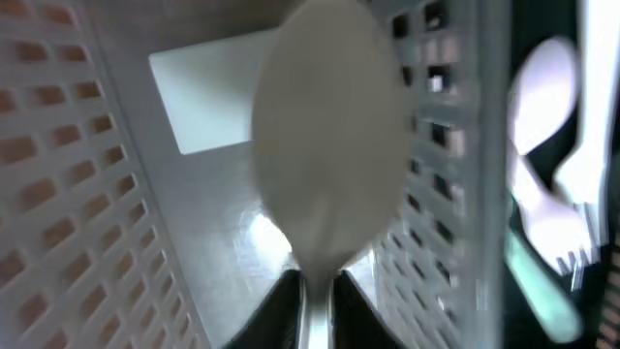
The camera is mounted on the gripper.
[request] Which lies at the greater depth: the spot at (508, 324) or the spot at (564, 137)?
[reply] the spot at (508, 324)
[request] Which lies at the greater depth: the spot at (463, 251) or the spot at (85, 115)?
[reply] the spot at (85, 115)
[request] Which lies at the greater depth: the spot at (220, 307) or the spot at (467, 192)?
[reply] the spot at (220, 307)
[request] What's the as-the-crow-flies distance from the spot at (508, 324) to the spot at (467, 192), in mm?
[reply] 174 millimeters
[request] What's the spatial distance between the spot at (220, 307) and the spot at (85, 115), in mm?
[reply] 120 millimeters
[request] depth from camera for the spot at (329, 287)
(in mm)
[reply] 90 millimeters
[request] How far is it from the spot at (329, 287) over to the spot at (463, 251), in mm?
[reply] 37 millimeters
